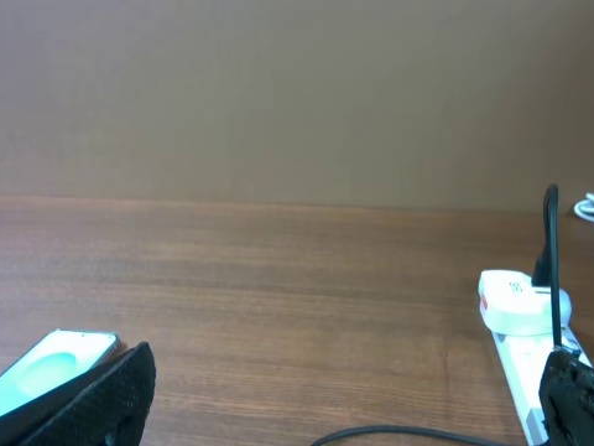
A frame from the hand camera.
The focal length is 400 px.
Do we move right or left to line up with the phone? left
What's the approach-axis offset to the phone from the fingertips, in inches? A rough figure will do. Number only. 7
